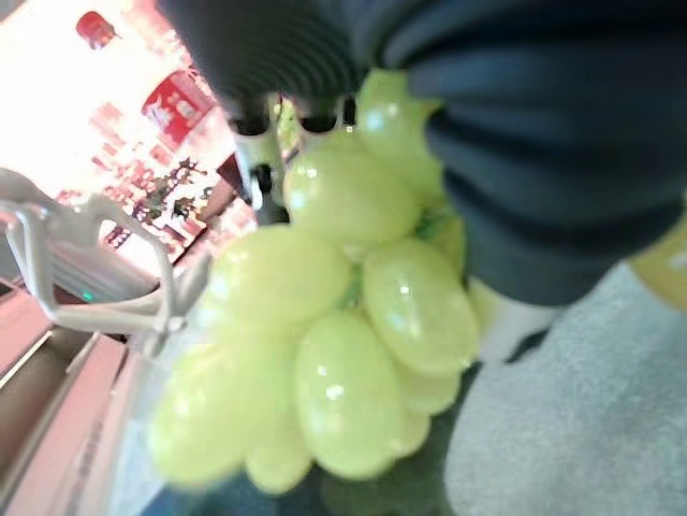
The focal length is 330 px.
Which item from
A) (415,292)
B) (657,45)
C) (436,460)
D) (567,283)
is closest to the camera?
(657,45)

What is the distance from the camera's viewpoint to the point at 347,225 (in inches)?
3.34

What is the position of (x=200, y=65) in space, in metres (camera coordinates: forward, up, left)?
(0.072, 0.045, 0.032)

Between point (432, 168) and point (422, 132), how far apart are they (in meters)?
0.010

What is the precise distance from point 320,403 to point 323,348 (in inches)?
0.49

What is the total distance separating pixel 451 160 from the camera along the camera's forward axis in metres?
0.062

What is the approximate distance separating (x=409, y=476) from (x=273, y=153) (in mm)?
116

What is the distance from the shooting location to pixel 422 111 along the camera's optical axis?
7.3cm

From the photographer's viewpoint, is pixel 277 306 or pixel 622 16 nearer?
pixel 622 16

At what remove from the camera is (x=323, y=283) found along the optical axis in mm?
86

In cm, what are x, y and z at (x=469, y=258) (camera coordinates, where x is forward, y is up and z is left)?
(7.0, 0.4, -2.5)

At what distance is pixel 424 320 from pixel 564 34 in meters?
0.055

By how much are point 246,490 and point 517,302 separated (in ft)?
0.326

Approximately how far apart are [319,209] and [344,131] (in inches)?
0.95

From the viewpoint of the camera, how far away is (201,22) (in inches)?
2.58

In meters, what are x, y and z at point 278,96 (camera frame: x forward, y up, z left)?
(0.083, 0.045, 0.018)

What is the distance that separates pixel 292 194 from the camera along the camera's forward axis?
87mm

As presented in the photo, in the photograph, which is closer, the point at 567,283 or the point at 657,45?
the point at 657,45

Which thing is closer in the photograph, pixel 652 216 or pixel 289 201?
pixel 652 216

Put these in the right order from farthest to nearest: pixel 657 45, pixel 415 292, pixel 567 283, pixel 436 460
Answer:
pixel 436 460
pixel 415 292
pixel 567 283
pixel 657 45

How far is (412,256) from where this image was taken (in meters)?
0.082

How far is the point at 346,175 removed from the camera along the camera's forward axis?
3.35 inches

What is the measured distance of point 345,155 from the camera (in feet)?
0.287
